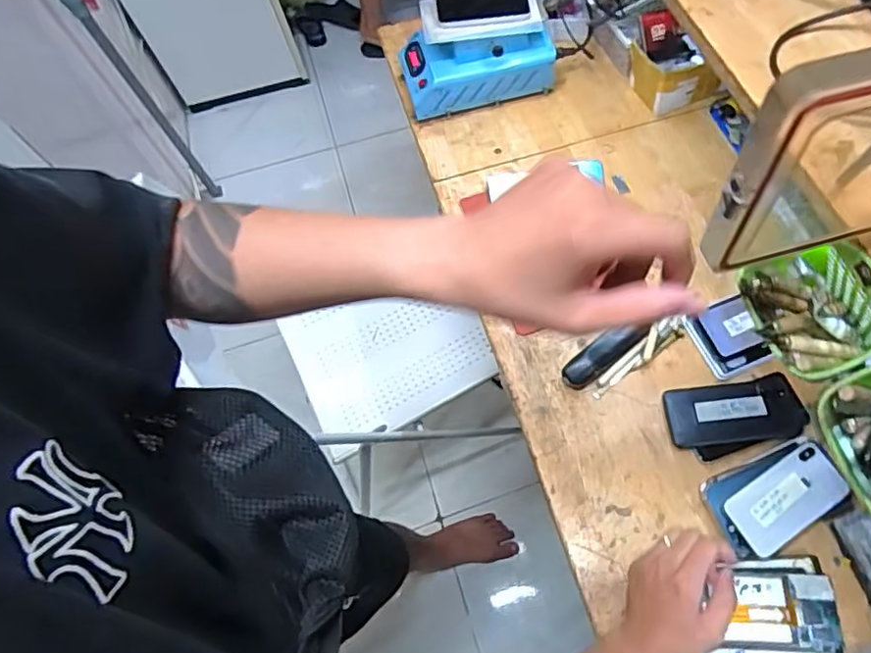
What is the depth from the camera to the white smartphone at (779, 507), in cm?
69.0
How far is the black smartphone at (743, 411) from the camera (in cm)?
75.9
